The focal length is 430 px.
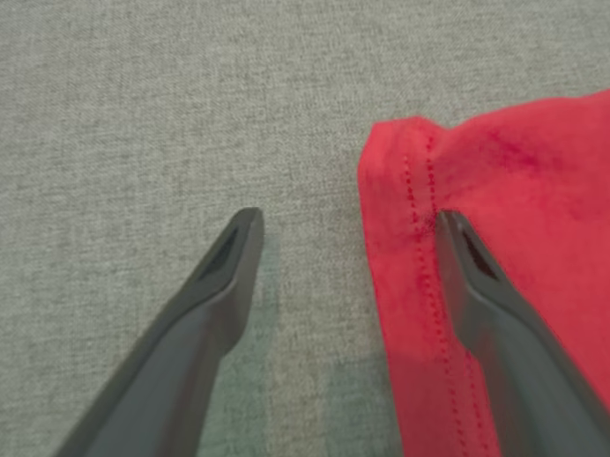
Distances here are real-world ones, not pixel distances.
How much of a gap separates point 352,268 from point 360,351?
0.021 meters

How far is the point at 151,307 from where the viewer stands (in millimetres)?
114

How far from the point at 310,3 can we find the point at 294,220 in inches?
3.14

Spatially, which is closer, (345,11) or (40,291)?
(40,291)

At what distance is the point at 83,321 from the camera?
0.377ft

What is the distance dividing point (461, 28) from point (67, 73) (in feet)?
0.429

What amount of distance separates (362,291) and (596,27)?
0.122 meters

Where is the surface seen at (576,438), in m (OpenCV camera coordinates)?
(0.038, 0.030, 0.058)

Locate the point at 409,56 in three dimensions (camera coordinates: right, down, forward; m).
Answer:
(0.034, -0.056, 0.134)

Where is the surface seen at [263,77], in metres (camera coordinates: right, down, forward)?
(-0.013, -0.048, 0.134)

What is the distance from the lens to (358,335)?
0.359 ft

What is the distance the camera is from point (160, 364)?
6.9 cm

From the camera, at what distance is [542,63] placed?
0.427 ft

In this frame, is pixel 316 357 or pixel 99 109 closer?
pixel 316 357

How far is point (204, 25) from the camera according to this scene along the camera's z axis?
0.143 meters

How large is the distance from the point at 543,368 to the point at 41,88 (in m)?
0.157

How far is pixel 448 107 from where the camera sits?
4.99 inches

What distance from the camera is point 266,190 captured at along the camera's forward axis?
0.400 feet

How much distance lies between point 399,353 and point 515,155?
0.063m

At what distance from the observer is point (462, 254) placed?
0.089 metres

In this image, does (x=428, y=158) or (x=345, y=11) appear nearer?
(x=428, y=158)
